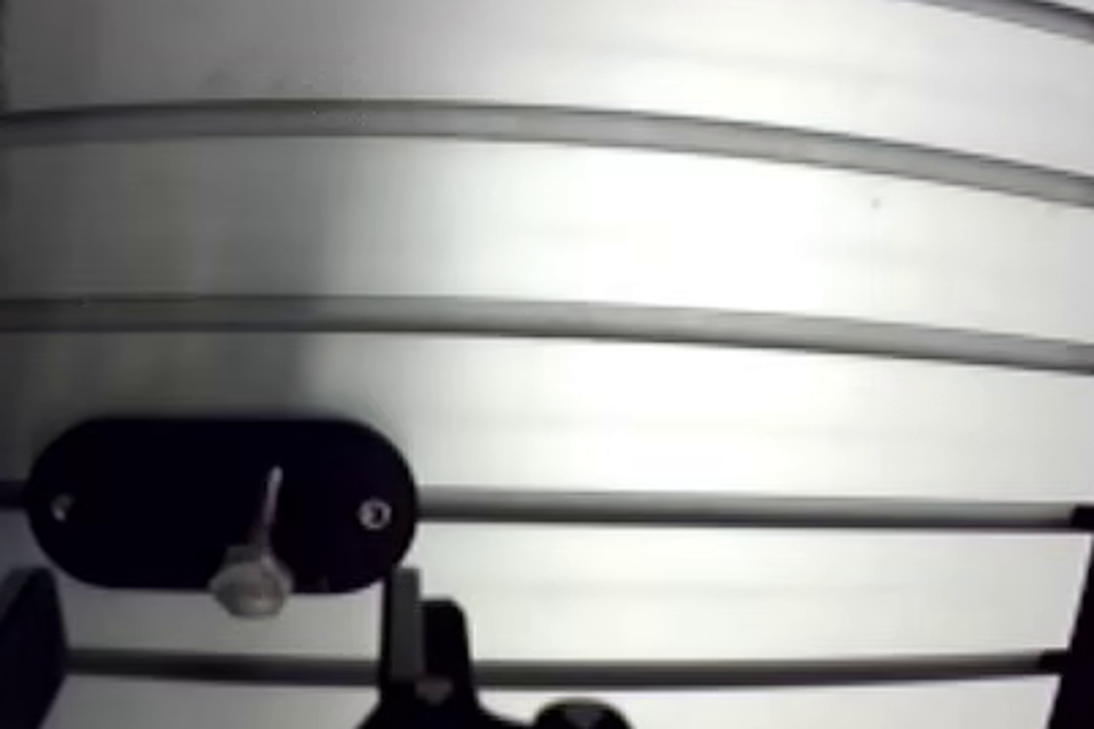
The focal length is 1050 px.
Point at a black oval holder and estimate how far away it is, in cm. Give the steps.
Location: (142, 496)
Edge pixels: (23, 502), (417, 507)
Span in pixels = √((417 − 23)² + (507 − 502)²) = 394 px
Physical span ≈ 10.5 cm
Depth = focal length × physical span / span in pixels = 1050 × 10.5 / 394 = 28.0 cm
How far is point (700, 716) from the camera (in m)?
0.295
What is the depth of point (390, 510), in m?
0.264
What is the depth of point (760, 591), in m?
0.283
